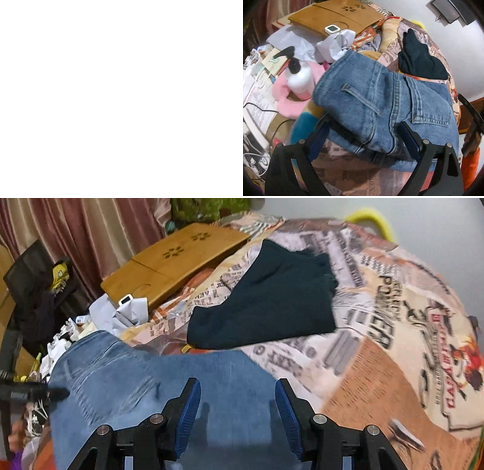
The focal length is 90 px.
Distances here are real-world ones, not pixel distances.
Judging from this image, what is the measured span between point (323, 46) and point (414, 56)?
0.335 meters

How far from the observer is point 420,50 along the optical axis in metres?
0.353

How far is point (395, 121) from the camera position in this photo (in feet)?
0.347

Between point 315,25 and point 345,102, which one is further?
point 315,25

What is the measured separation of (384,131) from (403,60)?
0.889ft

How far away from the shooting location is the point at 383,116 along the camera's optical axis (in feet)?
0.348

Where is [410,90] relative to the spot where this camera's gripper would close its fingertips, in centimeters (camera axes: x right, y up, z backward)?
(7.3, 4.6, 0.0)

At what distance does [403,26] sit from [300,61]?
601 millimetres

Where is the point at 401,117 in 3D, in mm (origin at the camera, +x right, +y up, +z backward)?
(47, -25, -110)

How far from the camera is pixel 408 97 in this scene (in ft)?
0.409

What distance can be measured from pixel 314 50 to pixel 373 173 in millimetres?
367

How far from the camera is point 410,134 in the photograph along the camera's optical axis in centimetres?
8.0

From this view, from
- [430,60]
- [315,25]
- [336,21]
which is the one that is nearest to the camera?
[315,25]

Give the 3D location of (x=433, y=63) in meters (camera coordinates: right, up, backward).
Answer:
(0.297, 0.145, -0.297)

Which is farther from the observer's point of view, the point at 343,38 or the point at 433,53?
the point at 433,53

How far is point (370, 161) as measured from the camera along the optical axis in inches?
3.83

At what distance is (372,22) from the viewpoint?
353 mm

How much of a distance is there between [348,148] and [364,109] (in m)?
0.056

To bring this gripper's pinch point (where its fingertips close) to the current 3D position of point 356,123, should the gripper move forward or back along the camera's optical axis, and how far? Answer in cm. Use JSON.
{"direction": "back", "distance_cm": 4.1}

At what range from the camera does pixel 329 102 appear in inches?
3.46

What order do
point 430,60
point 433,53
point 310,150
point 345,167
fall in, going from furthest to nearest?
point 433,53 → point 430,60 → point 345,167 → point 310,150

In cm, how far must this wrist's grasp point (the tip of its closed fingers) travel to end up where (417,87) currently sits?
10.4

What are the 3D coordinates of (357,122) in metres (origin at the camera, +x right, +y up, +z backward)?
(-0.006, -0.025, -0.090)

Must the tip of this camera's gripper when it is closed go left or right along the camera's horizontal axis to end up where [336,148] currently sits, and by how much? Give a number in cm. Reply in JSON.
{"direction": "left", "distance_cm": 3.7}

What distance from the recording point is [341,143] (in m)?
0.105

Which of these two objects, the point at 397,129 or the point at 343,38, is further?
the point at 343,38

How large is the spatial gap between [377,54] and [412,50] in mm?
219
